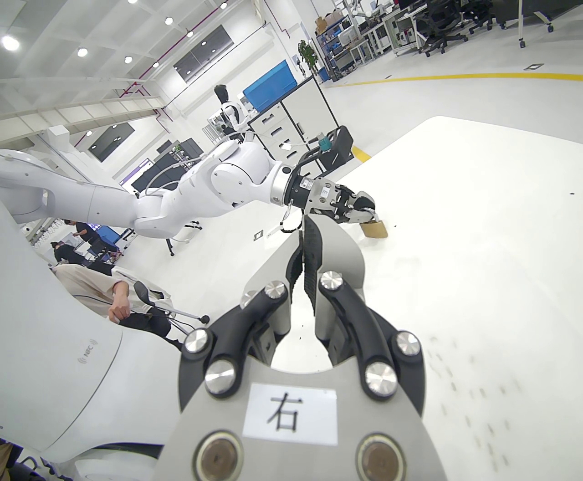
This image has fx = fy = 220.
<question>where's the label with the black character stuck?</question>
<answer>it's stuck on the grey body of the gripper, between the two round bolts and the fingers.</answer>
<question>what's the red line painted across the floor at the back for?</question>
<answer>that floor line is yellow, not red</answer>
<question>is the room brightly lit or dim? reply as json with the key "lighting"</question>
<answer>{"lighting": "bright"}</answer>
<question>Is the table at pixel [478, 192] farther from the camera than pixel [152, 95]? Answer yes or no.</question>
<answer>No.</answer>
